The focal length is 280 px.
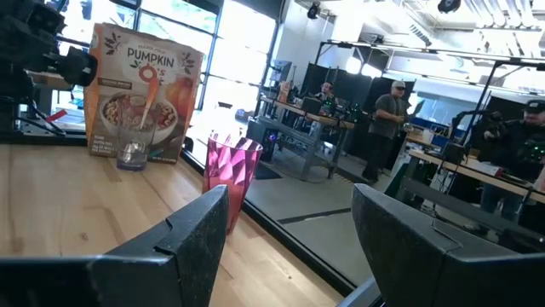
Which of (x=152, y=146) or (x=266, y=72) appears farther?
(x=266, y=72)

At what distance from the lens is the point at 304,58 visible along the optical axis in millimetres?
5332

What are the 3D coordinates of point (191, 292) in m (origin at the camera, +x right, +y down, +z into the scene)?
(-0.020, 0.033, 0.066)

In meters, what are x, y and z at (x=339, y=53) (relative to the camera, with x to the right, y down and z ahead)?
(1.282, -1.939, 5.346)

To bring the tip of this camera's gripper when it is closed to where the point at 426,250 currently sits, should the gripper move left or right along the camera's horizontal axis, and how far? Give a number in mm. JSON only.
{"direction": "right", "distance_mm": 27}

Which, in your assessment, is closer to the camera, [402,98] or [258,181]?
[258,181]

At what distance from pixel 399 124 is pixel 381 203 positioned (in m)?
4.25

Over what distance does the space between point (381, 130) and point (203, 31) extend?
320.9 cm

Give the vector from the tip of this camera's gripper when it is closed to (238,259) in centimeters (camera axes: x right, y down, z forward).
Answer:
(-6.2, 13.8, 30.4)

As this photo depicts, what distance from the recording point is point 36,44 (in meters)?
0.43

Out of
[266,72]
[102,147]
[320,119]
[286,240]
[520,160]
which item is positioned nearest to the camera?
[286,240]

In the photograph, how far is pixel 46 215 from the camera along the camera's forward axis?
37.1 centimetres

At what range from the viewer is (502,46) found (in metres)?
4.54

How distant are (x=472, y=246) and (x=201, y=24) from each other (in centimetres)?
506.7

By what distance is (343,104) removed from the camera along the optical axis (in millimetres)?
3606

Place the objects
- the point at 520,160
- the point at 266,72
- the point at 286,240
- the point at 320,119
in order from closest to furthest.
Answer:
the point at 286,240, the point at 520,160, the point at 320,119, the point at 266,72

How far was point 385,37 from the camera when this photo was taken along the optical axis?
5.46 m

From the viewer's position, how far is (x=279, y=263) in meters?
0.44

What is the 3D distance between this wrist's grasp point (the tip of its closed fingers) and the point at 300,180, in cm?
363.6

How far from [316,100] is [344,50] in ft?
8.40

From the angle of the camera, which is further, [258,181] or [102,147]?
[258,181]

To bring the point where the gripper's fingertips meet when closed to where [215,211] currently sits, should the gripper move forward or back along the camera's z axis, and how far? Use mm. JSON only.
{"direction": "back", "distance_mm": 26}

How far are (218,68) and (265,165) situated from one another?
2.08 metres

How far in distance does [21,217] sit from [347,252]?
231.7 centimetres

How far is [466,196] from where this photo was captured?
8.431 ft

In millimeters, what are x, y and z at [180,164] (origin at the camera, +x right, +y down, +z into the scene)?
(-237, 25, 713)

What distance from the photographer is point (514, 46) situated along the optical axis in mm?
4429
